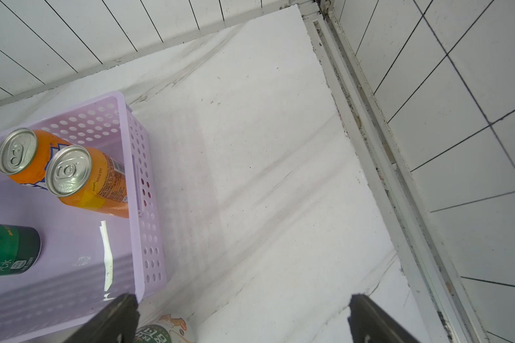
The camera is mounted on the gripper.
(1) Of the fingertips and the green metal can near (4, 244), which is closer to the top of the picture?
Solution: The green metal can near (4, 244) is nearer the top of the picture than the fingertips.
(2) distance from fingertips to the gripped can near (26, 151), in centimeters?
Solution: I estimate 30.2 cm.
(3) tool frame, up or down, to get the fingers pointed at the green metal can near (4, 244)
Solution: Shift down.
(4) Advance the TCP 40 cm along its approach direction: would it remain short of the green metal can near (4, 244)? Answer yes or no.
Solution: no
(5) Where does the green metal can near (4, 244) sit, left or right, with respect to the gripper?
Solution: Left, judging by the image.
